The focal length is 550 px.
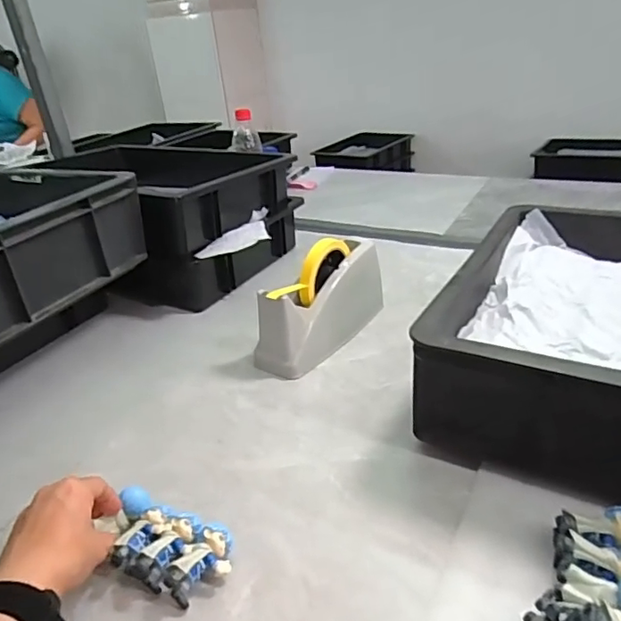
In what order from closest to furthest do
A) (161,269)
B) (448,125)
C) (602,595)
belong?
(602,595) → (161,269) → (448,125)

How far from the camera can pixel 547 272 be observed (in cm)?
65.1

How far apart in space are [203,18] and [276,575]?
2615mm

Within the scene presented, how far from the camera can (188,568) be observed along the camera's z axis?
405 millimetres

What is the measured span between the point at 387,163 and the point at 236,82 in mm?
897

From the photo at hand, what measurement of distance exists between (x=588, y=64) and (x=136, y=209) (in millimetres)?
2031

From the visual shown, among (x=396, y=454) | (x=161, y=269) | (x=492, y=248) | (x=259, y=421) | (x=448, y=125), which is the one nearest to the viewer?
(x=396, y=454)

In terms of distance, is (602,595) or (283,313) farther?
(283,313)

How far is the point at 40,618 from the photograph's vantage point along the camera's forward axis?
32.6 centimetres

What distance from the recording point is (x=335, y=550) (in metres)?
0.439

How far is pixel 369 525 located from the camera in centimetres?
45.8

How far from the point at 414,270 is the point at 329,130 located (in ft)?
6.567

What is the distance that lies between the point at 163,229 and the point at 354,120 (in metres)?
2.131

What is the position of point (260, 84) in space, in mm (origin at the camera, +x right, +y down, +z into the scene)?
(-249, -1118, 2703)

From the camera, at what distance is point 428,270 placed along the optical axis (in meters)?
0.886

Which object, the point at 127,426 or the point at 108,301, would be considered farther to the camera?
the point at 108,301

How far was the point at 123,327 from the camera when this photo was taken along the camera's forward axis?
0.800m

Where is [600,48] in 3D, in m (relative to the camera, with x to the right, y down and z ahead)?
(1.086, -0.979, 2.038)

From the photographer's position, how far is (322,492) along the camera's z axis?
1.617ft

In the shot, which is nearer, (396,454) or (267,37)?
(396,454)

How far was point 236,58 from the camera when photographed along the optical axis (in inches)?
103.56

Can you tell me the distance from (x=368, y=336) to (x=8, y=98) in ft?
7.470

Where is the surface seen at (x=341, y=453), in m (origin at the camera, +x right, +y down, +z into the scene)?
(0.030, 0.140, 0.535)
